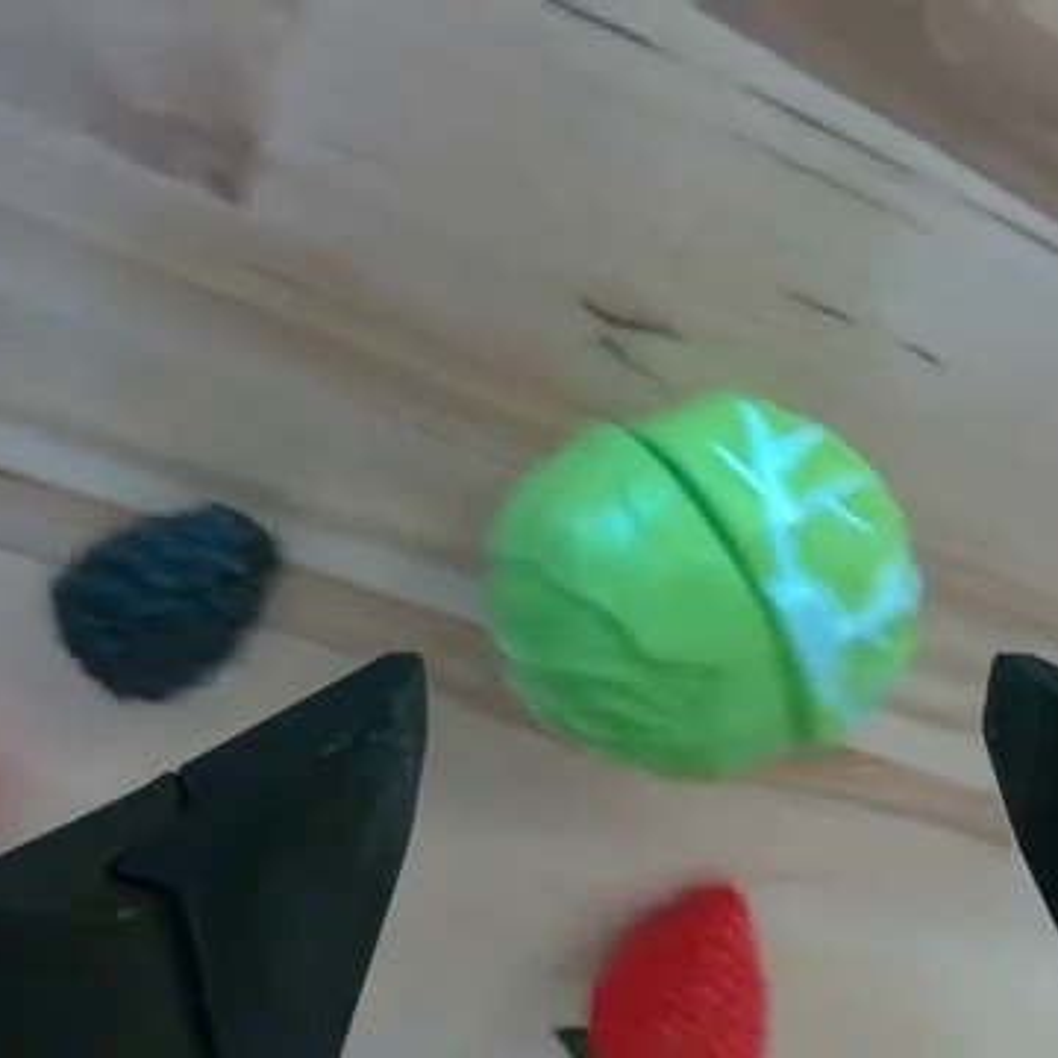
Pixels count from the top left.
Planning a pinch grasp on the green ball: how wide is it in mm? A rough figure will do. Number only. Answer: 51
Where along the depth axis is the dark berry, counting from the camera in mm? A rough figure will do. Number only. Answer: 116
